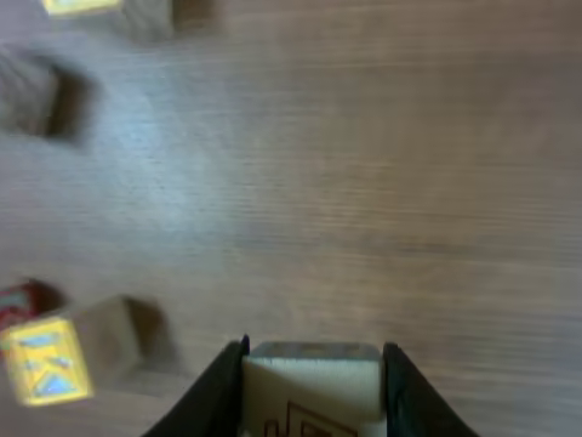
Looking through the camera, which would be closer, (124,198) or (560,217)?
(560,217)

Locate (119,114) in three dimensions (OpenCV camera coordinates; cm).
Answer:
(-6.9, -4.2, 16.2)

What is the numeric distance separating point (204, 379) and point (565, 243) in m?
0.120

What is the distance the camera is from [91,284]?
0.570 ft

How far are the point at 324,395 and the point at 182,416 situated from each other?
0.029m

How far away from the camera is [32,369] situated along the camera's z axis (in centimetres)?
14.7

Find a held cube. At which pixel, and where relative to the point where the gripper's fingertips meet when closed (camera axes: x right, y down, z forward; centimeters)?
[311,387], offset (-0.2, -0.1, -1.6)

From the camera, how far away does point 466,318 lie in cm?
13.4

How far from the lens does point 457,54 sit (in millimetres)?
127

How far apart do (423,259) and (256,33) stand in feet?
0.334

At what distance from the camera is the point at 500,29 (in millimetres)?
123

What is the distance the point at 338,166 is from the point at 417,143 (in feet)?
0.094

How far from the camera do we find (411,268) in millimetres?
138

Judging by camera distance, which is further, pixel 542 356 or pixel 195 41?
pixel 195 41

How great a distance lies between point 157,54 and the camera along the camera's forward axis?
0.511ft

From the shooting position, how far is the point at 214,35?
14.9cm

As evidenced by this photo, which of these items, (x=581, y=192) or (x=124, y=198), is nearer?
(x=581, y=192)

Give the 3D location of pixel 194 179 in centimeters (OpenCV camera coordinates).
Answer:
(-3.7, -1.5, 15.6)
